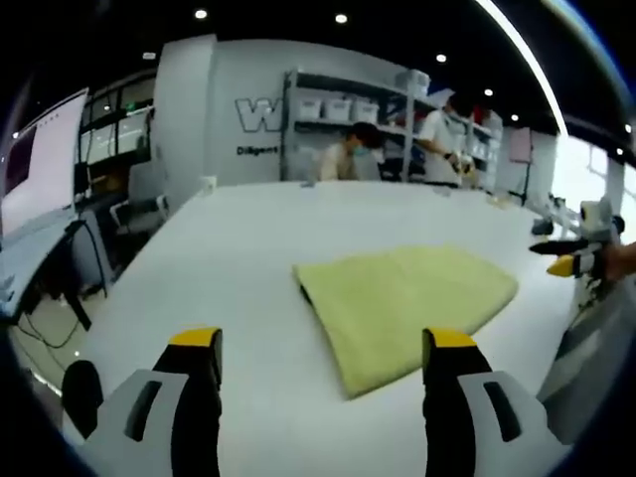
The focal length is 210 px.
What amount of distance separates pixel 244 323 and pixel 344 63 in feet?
11.04

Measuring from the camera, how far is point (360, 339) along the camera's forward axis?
0.21 metres

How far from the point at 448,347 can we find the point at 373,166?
249.6cm

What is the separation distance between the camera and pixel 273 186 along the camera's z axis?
1001 millimetres

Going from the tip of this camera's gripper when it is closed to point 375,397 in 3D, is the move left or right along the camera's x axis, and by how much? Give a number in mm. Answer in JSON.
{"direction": "right", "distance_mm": 49}

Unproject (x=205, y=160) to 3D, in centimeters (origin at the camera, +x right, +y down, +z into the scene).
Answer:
(-137.2, -91.8, 208.8)

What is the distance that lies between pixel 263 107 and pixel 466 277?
9.209 feet

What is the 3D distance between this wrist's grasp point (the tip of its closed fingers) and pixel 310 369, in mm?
89

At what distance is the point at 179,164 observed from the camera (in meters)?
1.91

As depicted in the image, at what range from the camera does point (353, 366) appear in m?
0.18

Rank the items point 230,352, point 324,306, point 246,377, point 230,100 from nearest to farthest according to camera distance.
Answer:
point 246,377, point 230,352, point 324,306, point 230,100

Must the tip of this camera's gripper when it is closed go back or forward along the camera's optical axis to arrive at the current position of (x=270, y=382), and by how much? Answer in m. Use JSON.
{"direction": "forward", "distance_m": 0.033}

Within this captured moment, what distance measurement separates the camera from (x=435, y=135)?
1.31 meters

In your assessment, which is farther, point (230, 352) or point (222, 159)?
point (222, 159)

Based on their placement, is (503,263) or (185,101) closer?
(503,263)

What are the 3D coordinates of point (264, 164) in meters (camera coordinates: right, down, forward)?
(-0.748, -0.968, 2.571)

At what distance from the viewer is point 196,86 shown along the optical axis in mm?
1635

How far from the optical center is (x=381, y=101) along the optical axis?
2.62m

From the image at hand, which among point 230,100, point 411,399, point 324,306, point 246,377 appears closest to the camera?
point 411,399

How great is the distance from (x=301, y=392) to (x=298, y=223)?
1.371 ft

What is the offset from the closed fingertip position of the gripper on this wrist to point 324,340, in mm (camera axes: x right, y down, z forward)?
(5, 58, 85)

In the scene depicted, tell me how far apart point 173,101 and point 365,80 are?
2.26 meters

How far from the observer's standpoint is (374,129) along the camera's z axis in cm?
132.4

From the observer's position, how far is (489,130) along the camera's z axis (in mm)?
2804

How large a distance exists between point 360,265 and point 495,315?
0.24 meters

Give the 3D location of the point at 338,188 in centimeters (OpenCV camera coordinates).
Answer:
(7.7, -24.3, 100.0)

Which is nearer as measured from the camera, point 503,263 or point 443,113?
point 503,263
